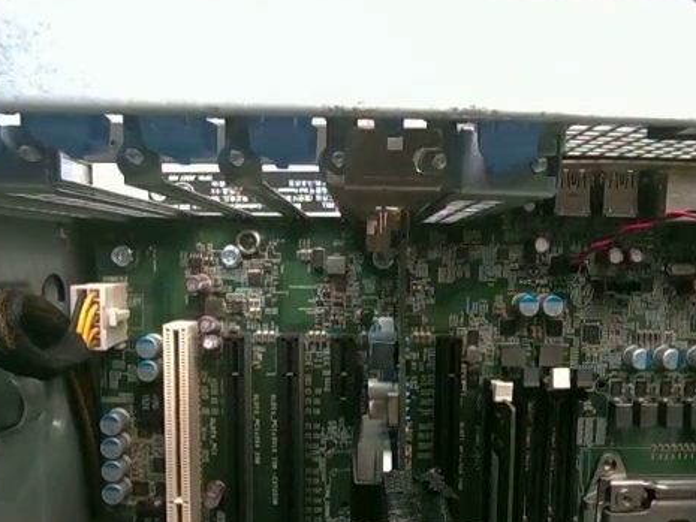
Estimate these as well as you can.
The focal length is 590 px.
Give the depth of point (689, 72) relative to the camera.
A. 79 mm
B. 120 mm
A
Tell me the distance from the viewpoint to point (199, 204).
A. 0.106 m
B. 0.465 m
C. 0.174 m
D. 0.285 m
C
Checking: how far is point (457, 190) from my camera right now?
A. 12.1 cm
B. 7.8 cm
A
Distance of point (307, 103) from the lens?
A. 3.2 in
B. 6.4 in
A
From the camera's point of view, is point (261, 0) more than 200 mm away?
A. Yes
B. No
B
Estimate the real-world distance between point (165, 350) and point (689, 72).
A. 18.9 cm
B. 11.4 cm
A
